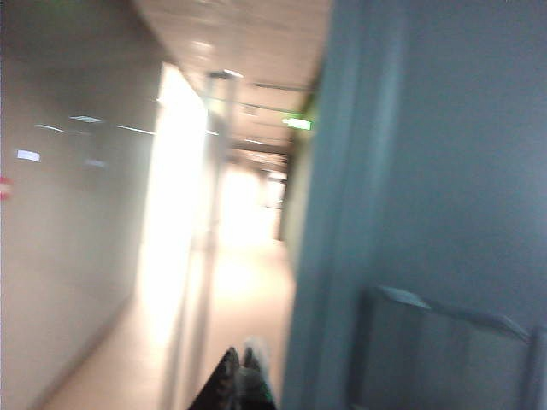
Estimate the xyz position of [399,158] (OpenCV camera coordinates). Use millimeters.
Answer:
(93, -35, 300)

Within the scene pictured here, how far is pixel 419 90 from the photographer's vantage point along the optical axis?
11.79 inches

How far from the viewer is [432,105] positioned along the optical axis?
0.30 m

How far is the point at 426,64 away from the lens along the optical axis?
30.1 centimetres

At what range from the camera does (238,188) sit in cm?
409.5

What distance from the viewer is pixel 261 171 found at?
4.06 m

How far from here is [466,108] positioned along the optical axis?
298 millimetres

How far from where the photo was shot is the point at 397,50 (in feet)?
1.00

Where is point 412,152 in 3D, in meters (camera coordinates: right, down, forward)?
(0.102, -0.039, 0.298)

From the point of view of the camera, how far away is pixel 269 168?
4.05 m

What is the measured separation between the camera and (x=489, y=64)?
0.30 metres

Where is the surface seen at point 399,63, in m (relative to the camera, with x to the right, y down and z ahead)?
(0.094, -0.109, 0.303)

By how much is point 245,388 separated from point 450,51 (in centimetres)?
30.5
